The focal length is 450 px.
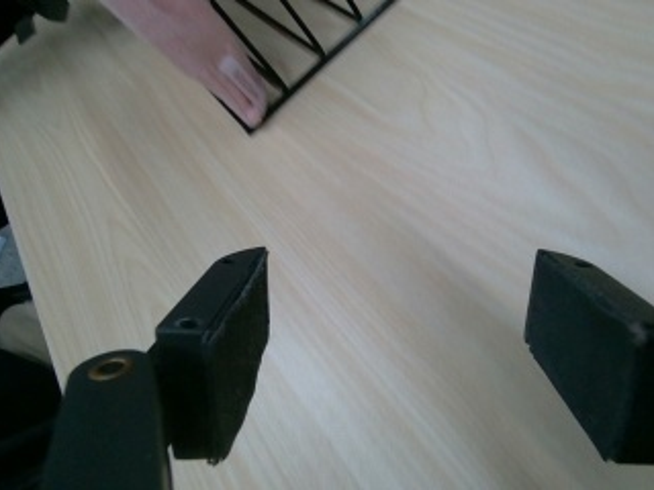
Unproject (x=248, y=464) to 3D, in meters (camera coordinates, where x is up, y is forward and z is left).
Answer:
(-0.091, 0.185, 0.032)

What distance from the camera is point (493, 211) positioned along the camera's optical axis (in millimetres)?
182

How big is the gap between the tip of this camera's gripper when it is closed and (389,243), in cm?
8.7

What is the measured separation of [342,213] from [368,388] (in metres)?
0.083

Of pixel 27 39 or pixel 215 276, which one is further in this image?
pixel 27 39

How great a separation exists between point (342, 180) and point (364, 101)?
1.95 inches

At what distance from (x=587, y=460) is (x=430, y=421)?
0.052 meters

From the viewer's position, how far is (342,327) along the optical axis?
191 mm

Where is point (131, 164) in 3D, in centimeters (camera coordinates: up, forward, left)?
(5.5, 30.9, 13.2)

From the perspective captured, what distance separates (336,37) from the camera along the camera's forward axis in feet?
0.892

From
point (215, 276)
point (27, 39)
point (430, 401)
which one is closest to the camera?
point (215, 276)

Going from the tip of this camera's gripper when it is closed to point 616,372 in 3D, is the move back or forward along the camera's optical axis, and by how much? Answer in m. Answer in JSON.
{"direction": "back", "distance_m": 0.042}

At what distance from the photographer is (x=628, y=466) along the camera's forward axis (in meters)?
0.121

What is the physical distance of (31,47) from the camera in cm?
46.9

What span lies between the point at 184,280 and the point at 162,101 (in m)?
0.153

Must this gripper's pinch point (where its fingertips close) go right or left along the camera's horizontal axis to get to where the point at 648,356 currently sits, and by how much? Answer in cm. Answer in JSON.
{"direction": "right", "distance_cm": 3.3}

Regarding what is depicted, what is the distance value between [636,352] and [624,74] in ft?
0.544

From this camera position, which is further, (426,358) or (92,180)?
(92,180)

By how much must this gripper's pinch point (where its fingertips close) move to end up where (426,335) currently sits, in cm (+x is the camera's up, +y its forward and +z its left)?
(-3.0, 6.2, -2.3)

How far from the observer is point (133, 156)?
0.312 meters

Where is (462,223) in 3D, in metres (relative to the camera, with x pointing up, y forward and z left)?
(0.009, 0.186, -0.058)

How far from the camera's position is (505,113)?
0.198 metres

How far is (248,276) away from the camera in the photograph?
0.295 ft

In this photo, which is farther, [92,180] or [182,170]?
[92,180]

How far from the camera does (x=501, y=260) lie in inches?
6.77

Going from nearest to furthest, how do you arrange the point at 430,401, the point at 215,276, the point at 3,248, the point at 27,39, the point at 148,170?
1. the point at 215,276
2. the point at 430,401
3. the point at 148,170
4. the point at 27,39
5. the point at 3,248

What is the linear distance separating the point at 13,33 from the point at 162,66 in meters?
0.289
